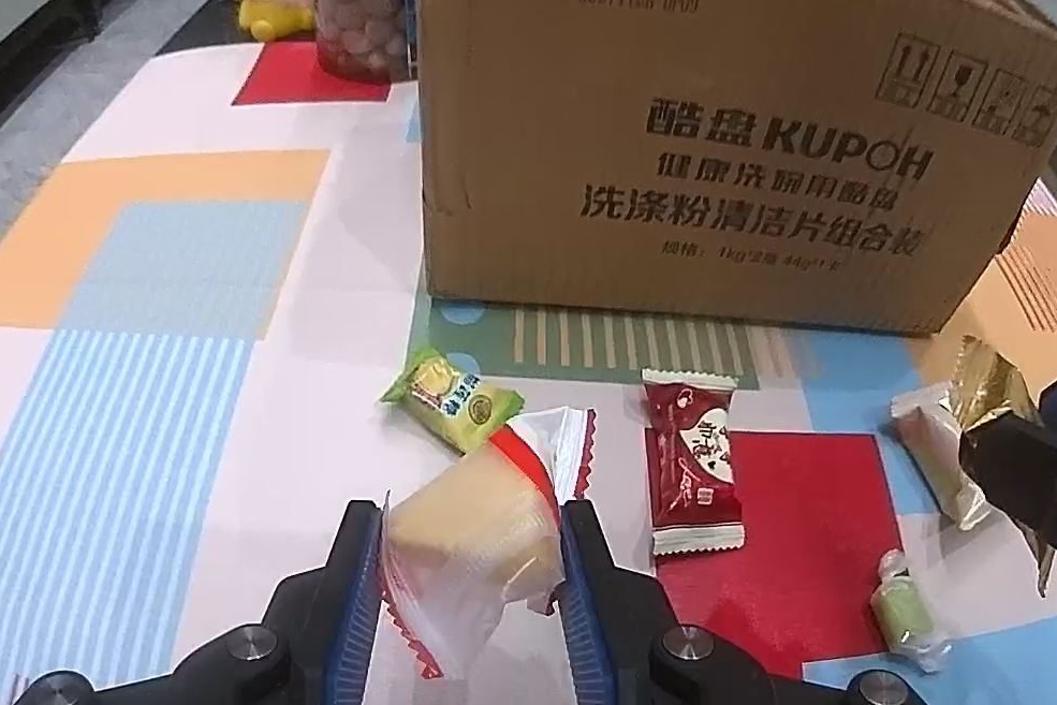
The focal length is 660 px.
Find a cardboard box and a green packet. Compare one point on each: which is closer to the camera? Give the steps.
Cardboard box: at (704, 96), depth ≈ 17.2 cm
Green packet: at (449, 400), depth ≈ 21.2 cm
Compare the depths: 17.2 < 21.2
Closer to the camera: cardboard box
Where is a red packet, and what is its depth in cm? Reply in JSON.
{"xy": [692, 497], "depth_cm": 18.7}
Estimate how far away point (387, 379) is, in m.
0.235
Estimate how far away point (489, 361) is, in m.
0.241
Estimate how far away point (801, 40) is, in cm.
15.3
